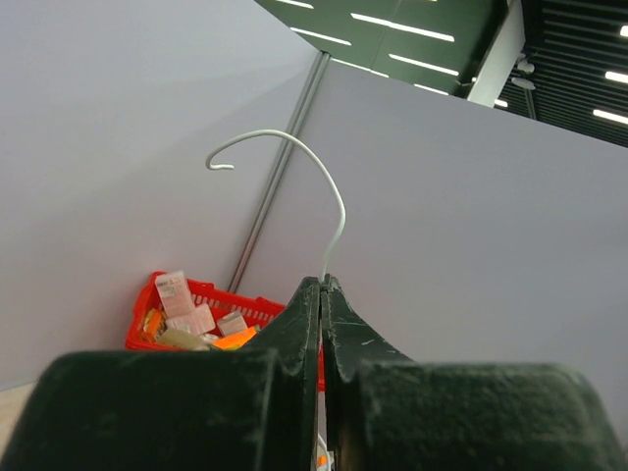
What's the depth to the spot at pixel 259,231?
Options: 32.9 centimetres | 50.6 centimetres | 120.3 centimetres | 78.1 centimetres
120.3 centimetres
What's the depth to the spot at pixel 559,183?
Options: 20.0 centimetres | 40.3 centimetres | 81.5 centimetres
81.5 centimetres
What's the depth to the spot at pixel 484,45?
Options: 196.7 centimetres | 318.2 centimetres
318.2 centimetres
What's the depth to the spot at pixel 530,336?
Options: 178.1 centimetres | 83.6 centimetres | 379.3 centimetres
83.6 centimetres
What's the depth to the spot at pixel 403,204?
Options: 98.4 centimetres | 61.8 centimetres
98.4 centimetres
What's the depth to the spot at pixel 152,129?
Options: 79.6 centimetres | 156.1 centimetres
79.6 centimetres
